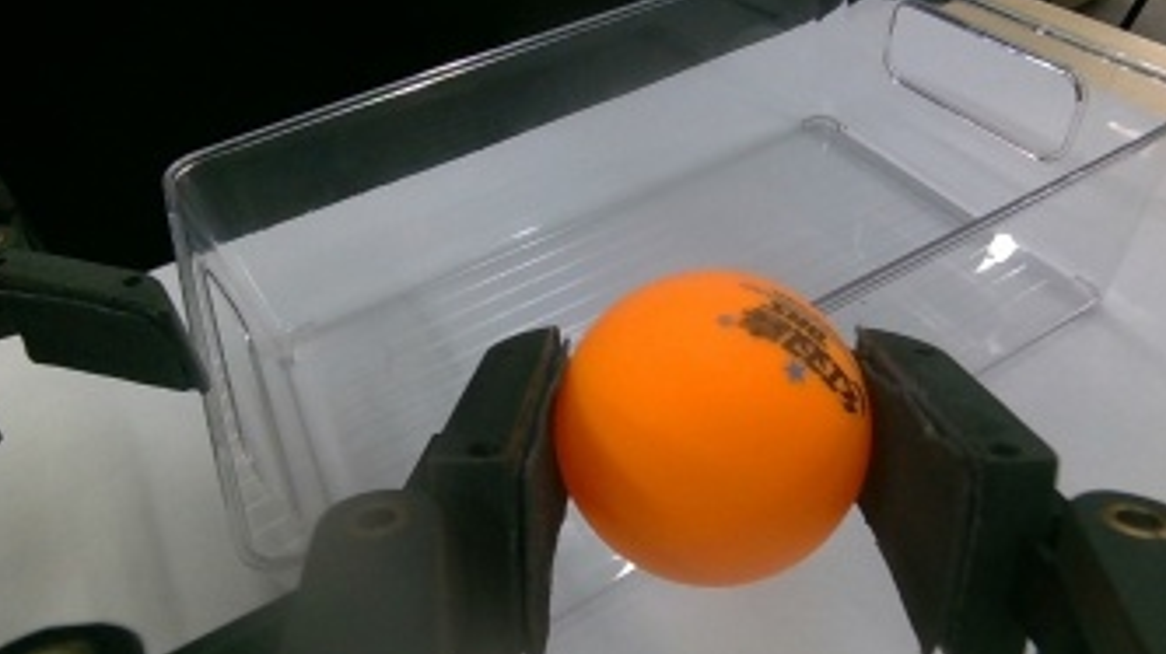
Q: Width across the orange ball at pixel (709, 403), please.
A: 1.4 inches.
